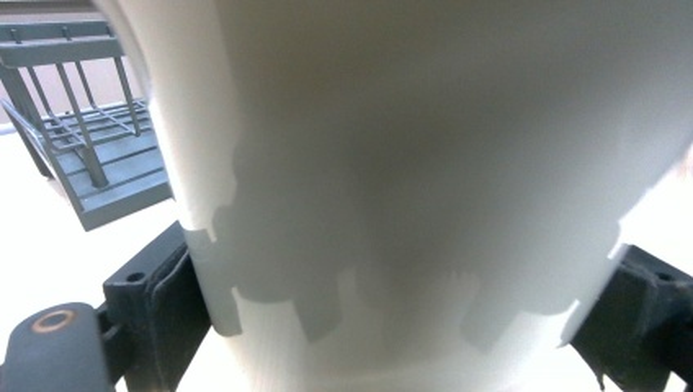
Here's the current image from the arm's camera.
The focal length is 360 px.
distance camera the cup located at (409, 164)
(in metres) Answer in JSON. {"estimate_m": 0.047}
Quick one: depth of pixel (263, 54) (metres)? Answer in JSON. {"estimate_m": 0.042}
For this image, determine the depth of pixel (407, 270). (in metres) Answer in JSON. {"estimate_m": 0.055}
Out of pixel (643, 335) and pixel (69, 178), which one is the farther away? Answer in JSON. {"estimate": "pixel (69, 178)"}
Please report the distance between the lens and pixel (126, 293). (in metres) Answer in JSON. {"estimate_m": 0.062}
